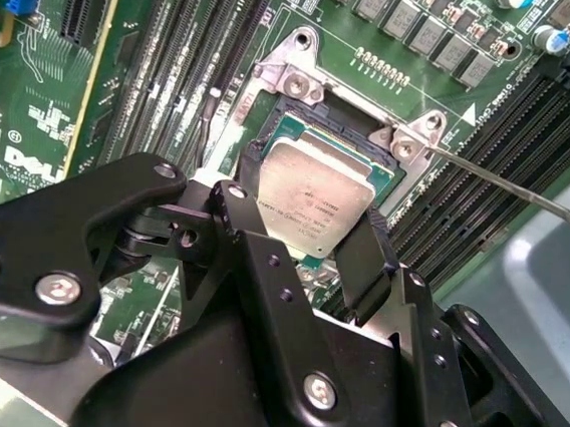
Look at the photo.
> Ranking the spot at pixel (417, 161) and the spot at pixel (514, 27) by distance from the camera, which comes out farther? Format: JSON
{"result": "spot at pixel (417, 161)"}
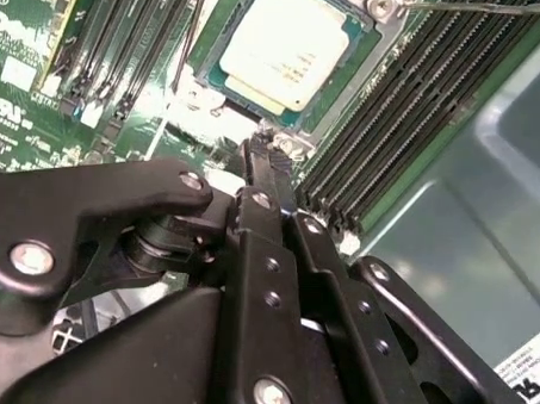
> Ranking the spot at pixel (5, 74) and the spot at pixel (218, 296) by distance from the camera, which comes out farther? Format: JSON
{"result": "spot at pixel (5, 74)"}
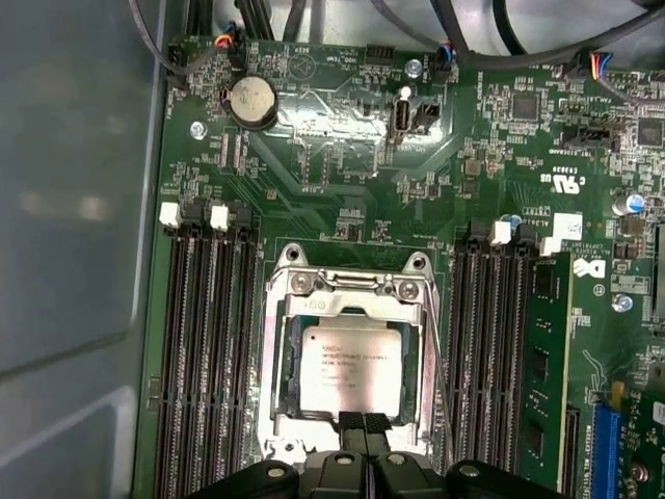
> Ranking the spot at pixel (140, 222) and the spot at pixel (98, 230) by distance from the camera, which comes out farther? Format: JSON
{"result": "spot at pixel (140, 222)"}
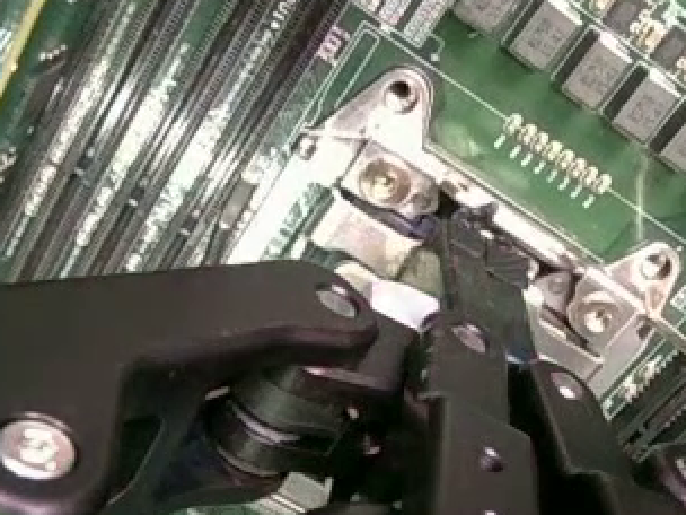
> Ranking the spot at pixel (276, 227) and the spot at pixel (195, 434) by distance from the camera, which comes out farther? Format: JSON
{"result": "spot at pixel (276, 227)"}
